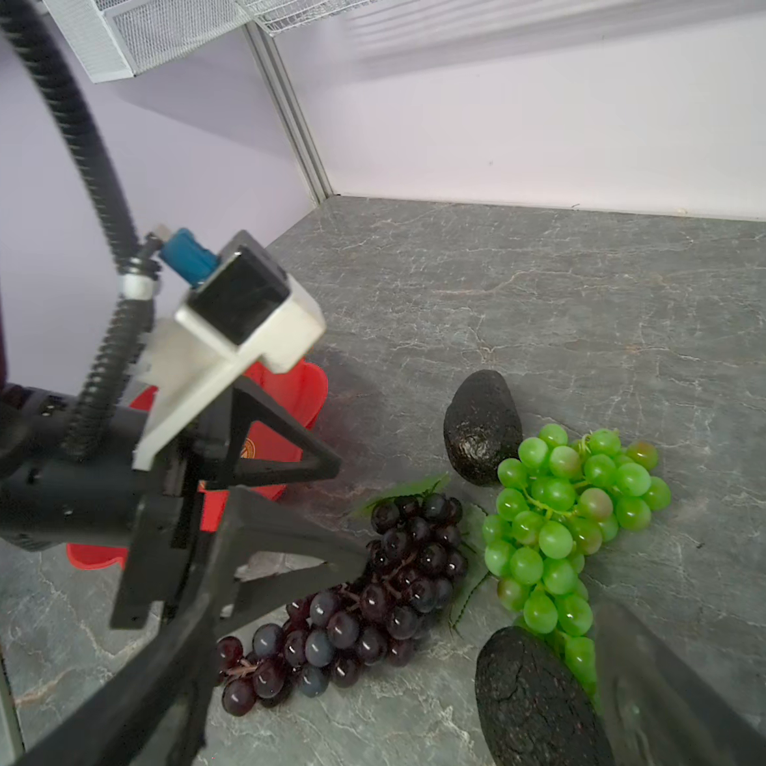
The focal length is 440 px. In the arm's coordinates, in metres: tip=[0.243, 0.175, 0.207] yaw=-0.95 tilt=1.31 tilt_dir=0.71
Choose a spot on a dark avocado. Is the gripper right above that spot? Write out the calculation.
Dark avocado: at (481, 416)
Where the gripper would land: (502, 757)
Error right in the image ≈ 0.017 m (measured parallel to the ground, though from here the point appears left of the landing spot)
Error up in the image ≈ 0.177 m
Image right, in the arm's axes = (cos(yaw), sin(yaw)) = (cos(-0.95), sin(-0.95)) = (0.582, -0.813)
Image up, in the arm's axes = (-sin(yaw), cos(yaw)) = (0.813, 0.582)
Move = error right * image right + error up * image up = 0.017 * (0.582, -0.813) + 0.177 * (0.813, 0.582) = (0.154, 0.089) m
New position = tip + move = (0.243, 0.175) + (0.154, 0.089) = (0.397, 0.264) m
Distance to move = sqrt(0.154^2 + 0.089^2) = 0.178 m
Lined up (within 0.02 m)? 0.178 >= 0.02, so no
